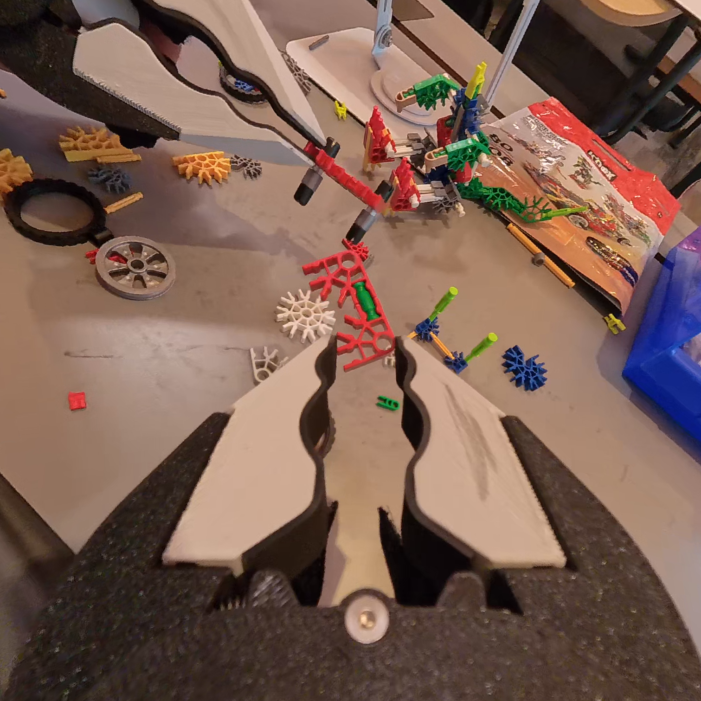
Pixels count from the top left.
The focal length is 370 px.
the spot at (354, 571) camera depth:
180 millimetres.
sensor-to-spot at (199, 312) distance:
228 millimetres.
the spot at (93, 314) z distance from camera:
209 millimetres.
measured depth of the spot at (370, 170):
348 millimetres.
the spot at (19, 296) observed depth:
203 millimetres.
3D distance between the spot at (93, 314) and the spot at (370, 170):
252 millimetres.
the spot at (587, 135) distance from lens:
552 millimetres.
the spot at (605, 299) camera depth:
370 millimetres.
